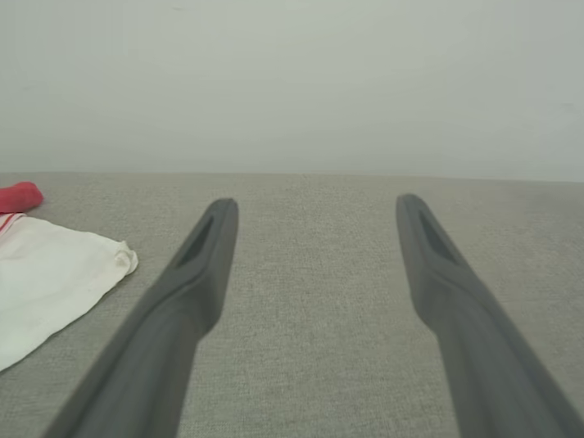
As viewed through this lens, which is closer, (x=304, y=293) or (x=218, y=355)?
(x=218, y=355)

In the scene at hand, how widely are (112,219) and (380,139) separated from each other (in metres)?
0.427

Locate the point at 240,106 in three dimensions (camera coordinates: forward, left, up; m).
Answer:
(0.593, 0.076, 0.166)

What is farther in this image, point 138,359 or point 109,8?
point 109,8

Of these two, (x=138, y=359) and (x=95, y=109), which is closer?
(x=138, y=359)

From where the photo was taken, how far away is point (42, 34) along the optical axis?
20.56 inches

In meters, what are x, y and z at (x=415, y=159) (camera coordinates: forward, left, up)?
(0.667, -0.211, 0.102)

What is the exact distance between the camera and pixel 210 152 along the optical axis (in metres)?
0.627

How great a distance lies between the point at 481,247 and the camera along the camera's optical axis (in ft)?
1.142

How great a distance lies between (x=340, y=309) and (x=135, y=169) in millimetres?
463

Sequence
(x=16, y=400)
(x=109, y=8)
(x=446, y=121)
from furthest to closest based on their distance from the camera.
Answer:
(x=446, y=121), (x=109, y=8), (x=16, y=400)

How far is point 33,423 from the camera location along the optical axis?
0.212 m

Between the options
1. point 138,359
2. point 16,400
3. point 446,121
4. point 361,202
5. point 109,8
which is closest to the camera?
point 138,359

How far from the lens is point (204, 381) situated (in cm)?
23.3

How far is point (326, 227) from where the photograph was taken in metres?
0.366

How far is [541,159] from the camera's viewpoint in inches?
27.37

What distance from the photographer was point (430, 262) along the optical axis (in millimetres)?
78

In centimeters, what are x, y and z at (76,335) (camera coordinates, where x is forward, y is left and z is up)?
(25.5, 12.6, -6.8)

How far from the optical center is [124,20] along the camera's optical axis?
521 millimetres

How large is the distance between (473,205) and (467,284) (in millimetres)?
385

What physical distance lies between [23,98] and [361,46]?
0.474 m

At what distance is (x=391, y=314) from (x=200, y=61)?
44.3 centimetres

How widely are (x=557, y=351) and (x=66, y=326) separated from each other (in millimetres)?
311
